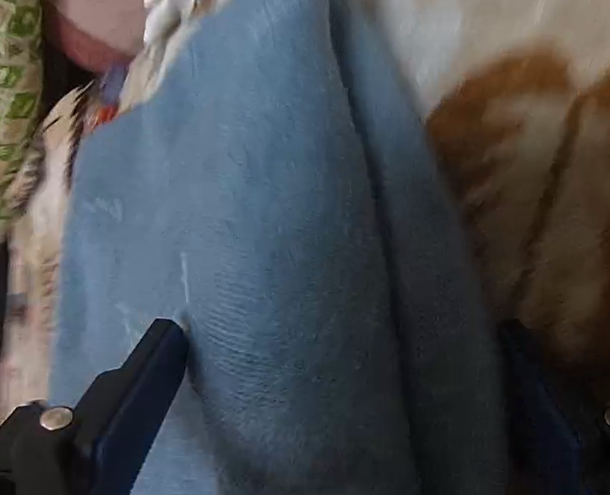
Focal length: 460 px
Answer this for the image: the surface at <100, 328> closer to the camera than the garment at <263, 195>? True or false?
False
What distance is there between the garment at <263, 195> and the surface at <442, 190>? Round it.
About 0.05 meters
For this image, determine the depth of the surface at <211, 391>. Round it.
About 0.10 meters
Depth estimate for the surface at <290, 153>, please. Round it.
About 0.10 meters
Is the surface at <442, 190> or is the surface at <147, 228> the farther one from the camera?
The surface at <147, 228>
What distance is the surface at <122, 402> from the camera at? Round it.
About 0.08 meters
